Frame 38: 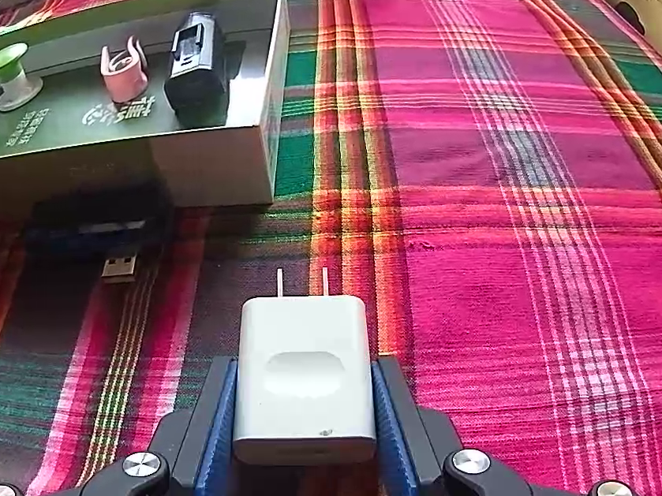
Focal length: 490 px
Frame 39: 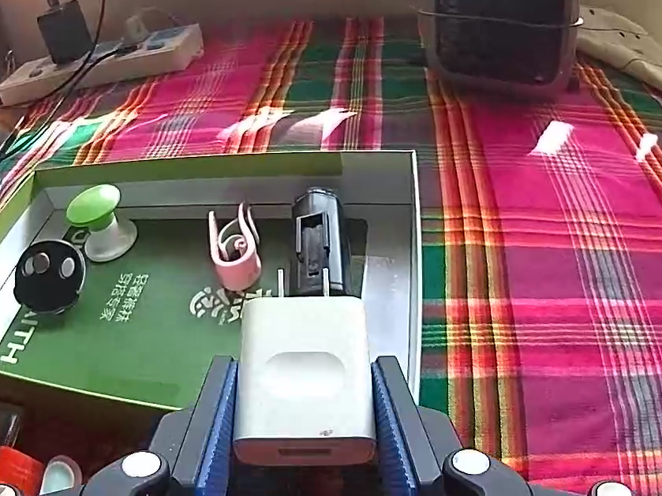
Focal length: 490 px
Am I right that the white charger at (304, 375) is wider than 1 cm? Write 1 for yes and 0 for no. 1
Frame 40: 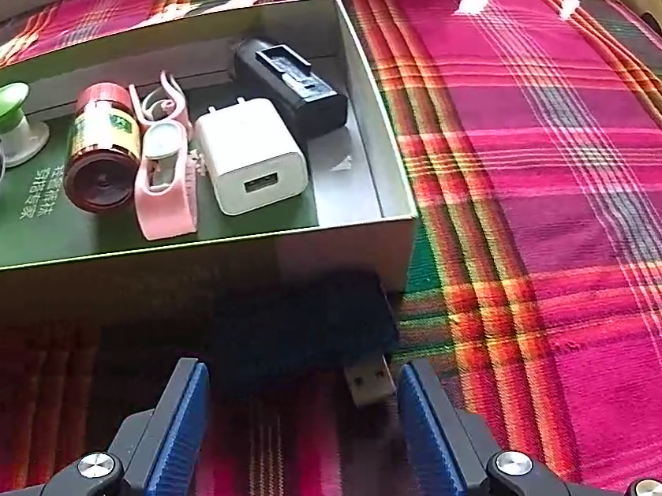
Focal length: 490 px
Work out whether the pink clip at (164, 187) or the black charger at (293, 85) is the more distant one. The black charger.
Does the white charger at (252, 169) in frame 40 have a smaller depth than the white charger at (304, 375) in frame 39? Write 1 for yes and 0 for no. 0
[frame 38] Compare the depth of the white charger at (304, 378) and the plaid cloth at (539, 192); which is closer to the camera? The white charger.
